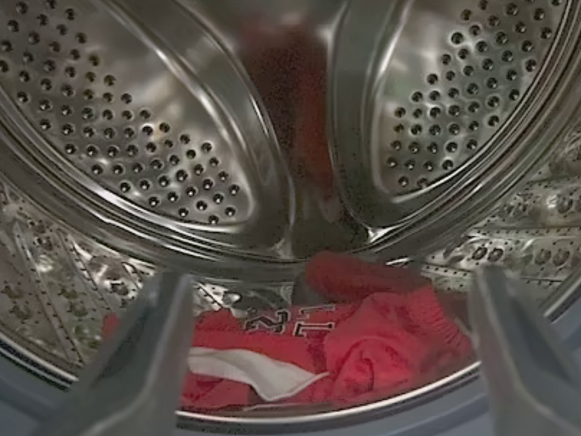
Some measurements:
What's the distance to pixel (166,183) from the camera position? Measure in centimeters. Answer in a sentence.
=> The depth is 63.1 cm.
checking depth order, pixel (535,242) or pixel (222,251) nearer the camera? Tell me briefly.
=> Pixel (535,242), it seems.
How far do you reckon pixel (255,89) is from pixel (222,251)? Measure in centimeters. Tell me briefly.
=> Estimated: 16.1 cm.
Distance of pixel (328,19) from camera < 100 cm?
=> Yes.
Is pixel (255,89) in excess of 96 cm from the lens?
=> No.
What is the distance between the camera and pixel (206,120)? Measure in centimeters. Tell me briefly.
=> Around 59.4 cm.
